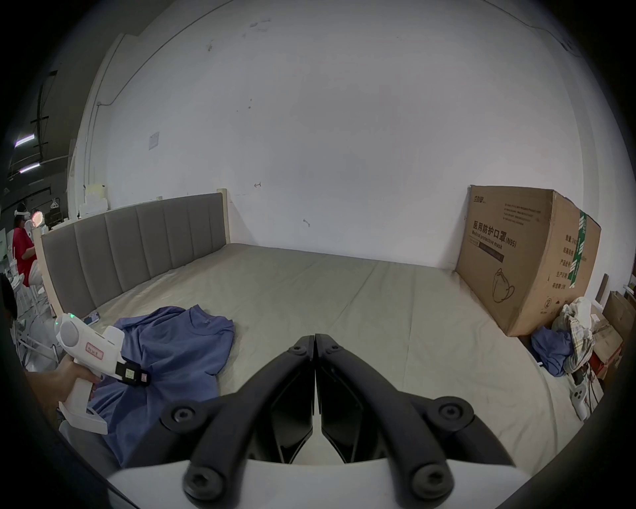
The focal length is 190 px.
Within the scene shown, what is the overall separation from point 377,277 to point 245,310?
1.847 ft

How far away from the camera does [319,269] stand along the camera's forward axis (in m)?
0.87

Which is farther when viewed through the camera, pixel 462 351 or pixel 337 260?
pixel 337 260

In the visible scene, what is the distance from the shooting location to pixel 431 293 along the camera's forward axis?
675 millimetres

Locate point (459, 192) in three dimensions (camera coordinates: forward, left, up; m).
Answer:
(0.811, -0.779, 0.344)

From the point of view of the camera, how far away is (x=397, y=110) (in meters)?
0.76

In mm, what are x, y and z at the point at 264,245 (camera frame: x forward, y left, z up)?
(1230, 357, 67)

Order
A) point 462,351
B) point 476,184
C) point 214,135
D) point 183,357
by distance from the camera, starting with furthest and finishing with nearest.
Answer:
1. point 214,135
2. point 476,184
3. point 462,351
4. point 183,357

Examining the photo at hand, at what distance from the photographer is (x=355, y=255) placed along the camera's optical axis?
3.590 feet

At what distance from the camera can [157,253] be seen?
0.70 metres

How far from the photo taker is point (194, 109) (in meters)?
1.02

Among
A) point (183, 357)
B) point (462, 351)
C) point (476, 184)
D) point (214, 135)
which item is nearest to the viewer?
point (183, 357)

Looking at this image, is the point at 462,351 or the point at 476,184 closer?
the point at 462,351

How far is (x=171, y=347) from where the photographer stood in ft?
1.15

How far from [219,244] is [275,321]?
883mm

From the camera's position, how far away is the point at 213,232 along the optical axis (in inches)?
42.96

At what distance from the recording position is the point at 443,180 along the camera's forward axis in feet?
2.69

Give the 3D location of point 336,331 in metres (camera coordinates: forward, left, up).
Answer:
(0.486, -0.051, -0.209)

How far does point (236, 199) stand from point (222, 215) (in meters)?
0.14

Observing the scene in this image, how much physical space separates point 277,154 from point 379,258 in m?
0.86

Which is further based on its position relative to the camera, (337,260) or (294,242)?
(294,242)

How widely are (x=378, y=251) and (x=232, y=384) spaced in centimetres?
95.1

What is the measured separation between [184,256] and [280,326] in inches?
30.12
